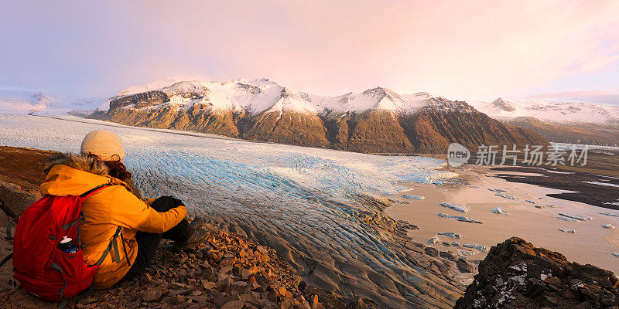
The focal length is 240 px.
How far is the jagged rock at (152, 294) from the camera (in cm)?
278.5
